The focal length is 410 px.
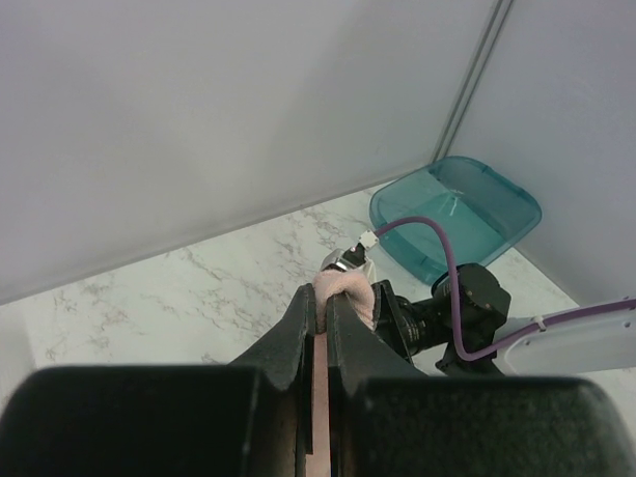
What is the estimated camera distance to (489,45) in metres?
0.838

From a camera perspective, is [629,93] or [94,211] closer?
[94,211]

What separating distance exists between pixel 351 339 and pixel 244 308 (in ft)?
1.999

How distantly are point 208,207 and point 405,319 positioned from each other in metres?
0.460

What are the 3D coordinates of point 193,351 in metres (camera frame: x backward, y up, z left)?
(-0.617, -0.171, 0.189)

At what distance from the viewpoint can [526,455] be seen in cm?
2.9

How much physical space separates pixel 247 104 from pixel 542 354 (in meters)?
0.530

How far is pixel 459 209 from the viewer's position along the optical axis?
940 millimetres

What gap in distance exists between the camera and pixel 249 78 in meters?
0.617

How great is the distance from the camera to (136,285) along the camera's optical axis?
684 mm

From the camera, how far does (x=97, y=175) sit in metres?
0.589

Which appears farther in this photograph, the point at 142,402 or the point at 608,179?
the point at 608,179

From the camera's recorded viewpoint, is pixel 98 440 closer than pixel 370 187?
Yes

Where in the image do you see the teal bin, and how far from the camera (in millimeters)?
(455, 212), 934 millimeters

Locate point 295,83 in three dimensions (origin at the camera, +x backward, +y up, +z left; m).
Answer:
(-0.667, 0.253, 0.037)

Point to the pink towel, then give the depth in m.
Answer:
[347, 285], 0.137 m

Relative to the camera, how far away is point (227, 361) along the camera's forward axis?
613mm

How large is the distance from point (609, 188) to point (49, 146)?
91.4 centimetres

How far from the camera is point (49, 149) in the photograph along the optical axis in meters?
0.530
